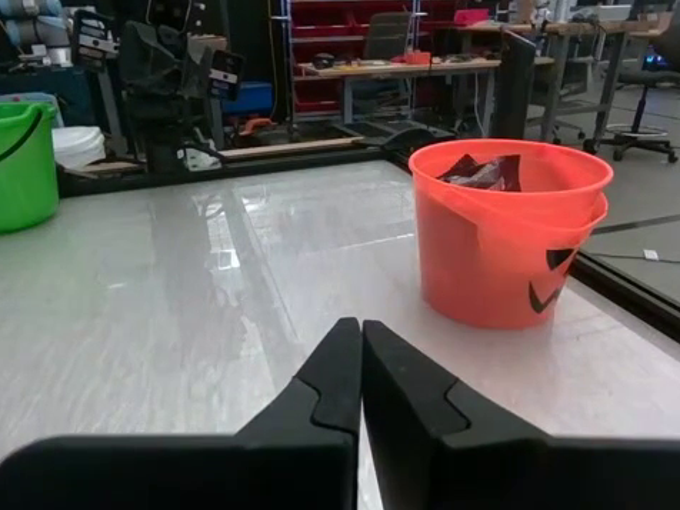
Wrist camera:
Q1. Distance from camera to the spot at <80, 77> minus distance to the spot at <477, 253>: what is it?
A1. ~181.2cm.

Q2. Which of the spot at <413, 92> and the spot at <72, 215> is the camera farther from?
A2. The spot at <413, 92>.

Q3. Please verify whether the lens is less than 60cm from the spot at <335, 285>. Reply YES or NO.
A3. YES.

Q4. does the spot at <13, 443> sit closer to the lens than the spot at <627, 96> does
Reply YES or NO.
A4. YES.

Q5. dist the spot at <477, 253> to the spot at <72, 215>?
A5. ~50.4cm.

